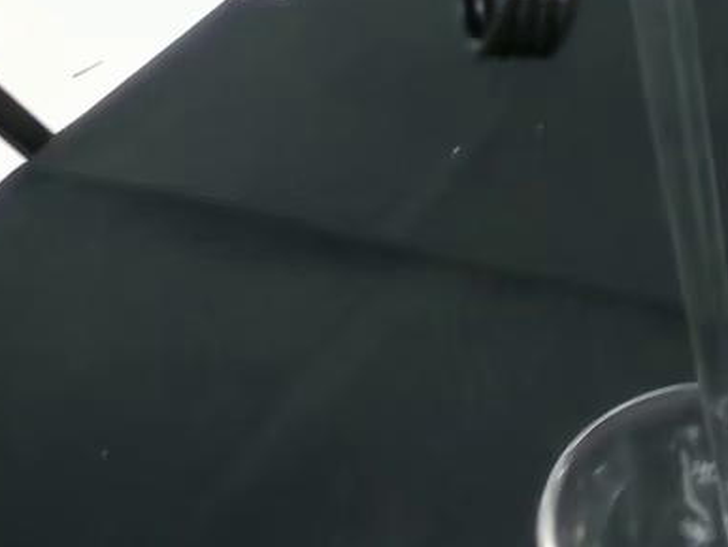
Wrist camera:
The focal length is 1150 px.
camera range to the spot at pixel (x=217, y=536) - 15.0 inches
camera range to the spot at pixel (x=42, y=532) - 15.9 inches
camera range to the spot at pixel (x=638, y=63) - 20.7 inches
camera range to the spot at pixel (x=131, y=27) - 97.0 inches
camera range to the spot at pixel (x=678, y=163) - 18.0 inches
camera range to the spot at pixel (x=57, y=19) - 101.9 inches
